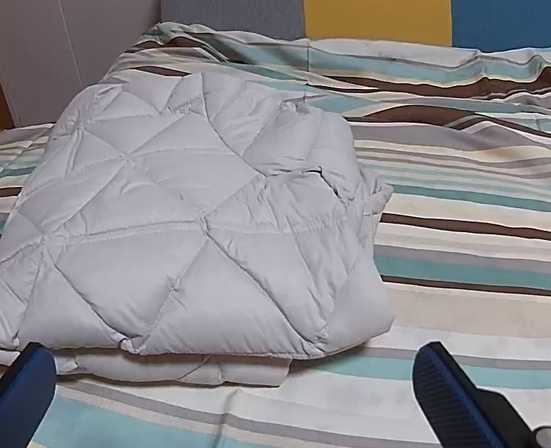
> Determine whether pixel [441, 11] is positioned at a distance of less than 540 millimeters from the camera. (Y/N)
N
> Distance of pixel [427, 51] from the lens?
The depth is 38.9 inches.
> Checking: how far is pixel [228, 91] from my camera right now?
About 15.6 inches from the camera.
